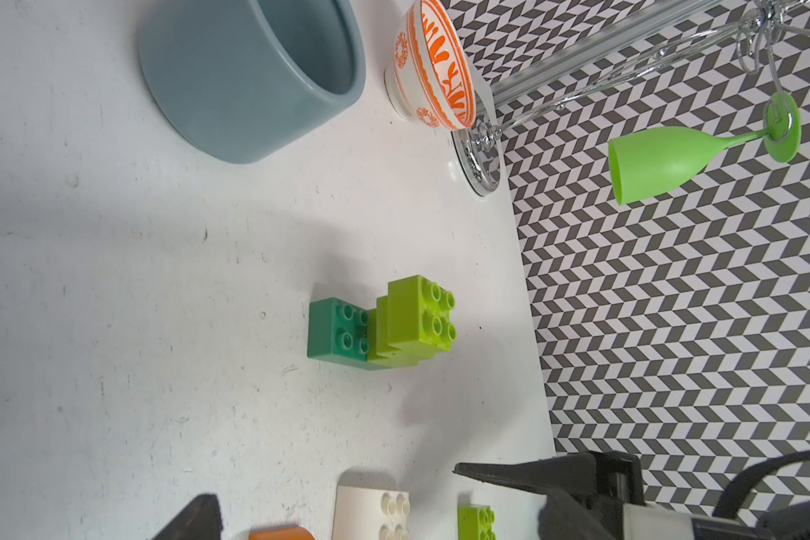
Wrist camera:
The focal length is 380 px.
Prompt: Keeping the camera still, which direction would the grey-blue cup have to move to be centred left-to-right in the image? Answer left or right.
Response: right

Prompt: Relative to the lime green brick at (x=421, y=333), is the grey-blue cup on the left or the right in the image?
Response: left

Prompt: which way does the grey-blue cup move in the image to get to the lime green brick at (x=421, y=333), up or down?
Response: down

